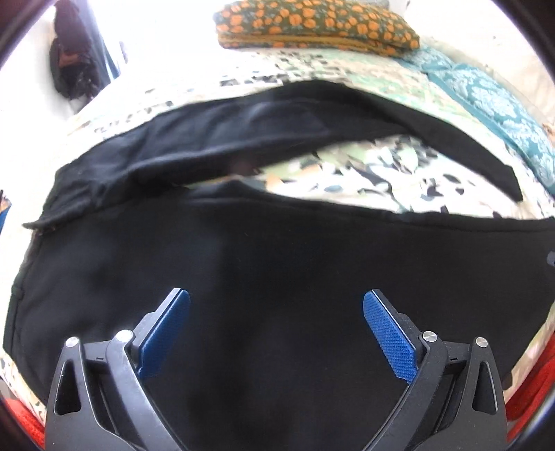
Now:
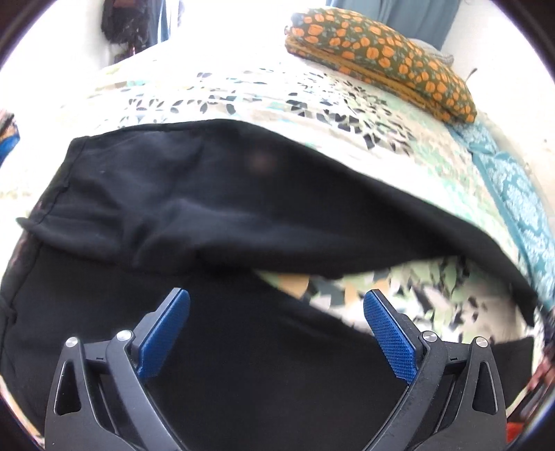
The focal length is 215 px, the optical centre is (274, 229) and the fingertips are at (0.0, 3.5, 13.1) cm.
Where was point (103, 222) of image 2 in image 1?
[80, 194]
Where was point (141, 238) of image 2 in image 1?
[103, 189]
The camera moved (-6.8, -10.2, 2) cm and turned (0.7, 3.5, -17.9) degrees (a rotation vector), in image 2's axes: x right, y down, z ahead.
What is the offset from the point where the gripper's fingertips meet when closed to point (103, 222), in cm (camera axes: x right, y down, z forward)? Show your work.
Same point in image 1: (80, 194)
Lens distortion: too large to triangulate
Depth by eye: about 14.0 cm
Right of the camera: about -14.6 cm
Down from the camera: about -0.6 cm
Offset = (right, down, depth) - fingertips = (-14.6, -0.6, 14.0) - (0.0, 3.5, 13.1) = (-14.6, -4.1, 0.9) cm
If I closed now, would that point be between the fingertips? no
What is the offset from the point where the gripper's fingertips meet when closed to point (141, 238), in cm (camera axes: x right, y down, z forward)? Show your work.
Same point in image 1: (103, 189)
Lens distortion: too large to triangulate
Depth by eye: about 13.9 cm
Right of the camera: about -10.0 cm
Down from the camera: about 0.6 cm
Offset = (right, down, depth) - fingertips = (-10.0, 0.6, 13.9) - (0.0, 3.5, 13.1) = (-10.0, -2.9, 0.8) cm
If I closed now, would that point be between the fingertips? no
